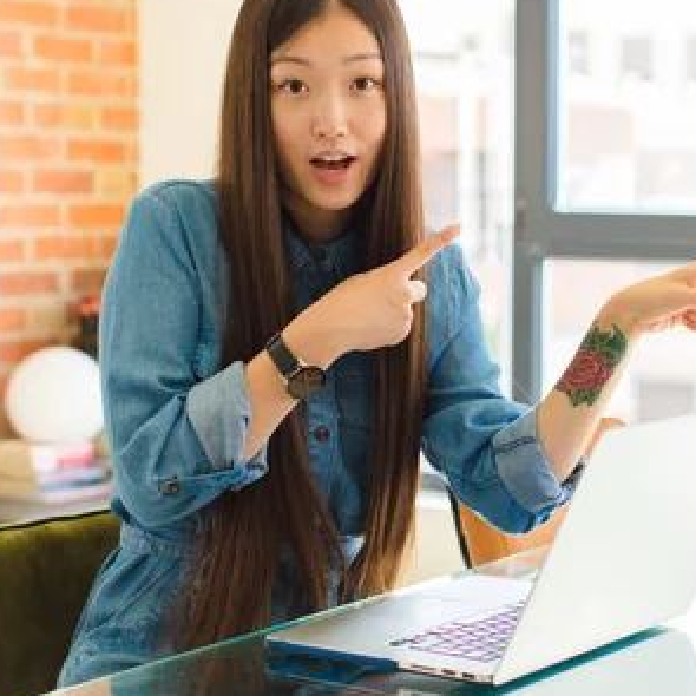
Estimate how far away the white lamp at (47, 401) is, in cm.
402.0
